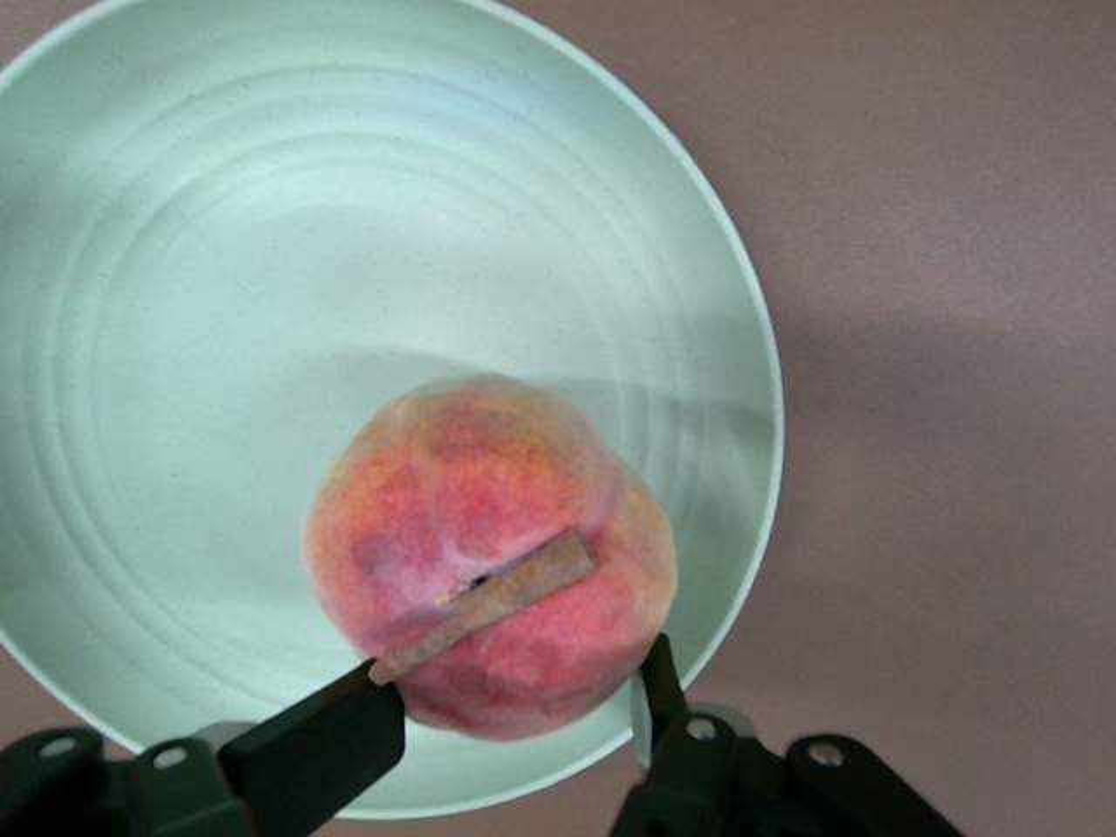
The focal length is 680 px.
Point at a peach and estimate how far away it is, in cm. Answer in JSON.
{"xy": [471, 469], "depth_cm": 11.8}
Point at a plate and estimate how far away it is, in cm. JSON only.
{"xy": [288, 213], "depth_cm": 17.7}
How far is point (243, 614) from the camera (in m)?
0.206
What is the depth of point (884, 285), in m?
0.184
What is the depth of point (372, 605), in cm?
12.0
